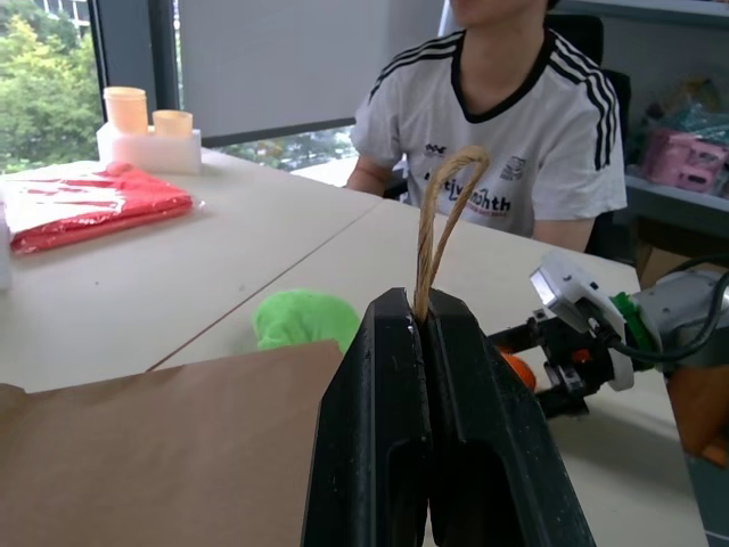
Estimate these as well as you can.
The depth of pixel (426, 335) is 7.7cm.
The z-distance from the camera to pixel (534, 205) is 76.4cm.
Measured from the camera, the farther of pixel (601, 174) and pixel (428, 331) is pixel (601, 174).
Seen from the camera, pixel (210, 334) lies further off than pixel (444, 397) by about 32.5cm.
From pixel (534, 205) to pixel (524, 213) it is 3.6cm.
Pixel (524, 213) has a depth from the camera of 79.8cm.
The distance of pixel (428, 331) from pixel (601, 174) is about 74.8cm.
